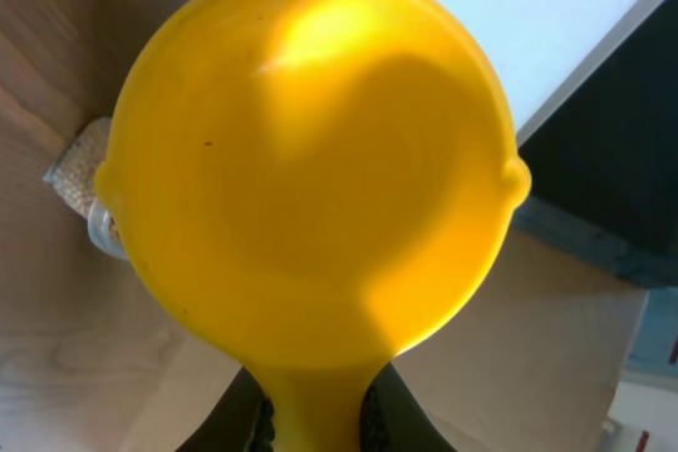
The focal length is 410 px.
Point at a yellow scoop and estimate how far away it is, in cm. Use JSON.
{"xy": [314, 180], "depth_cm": 8.9}
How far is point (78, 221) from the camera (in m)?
0.395
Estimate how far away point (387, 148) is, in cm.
8.8
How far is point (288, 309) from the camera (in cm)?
8.6
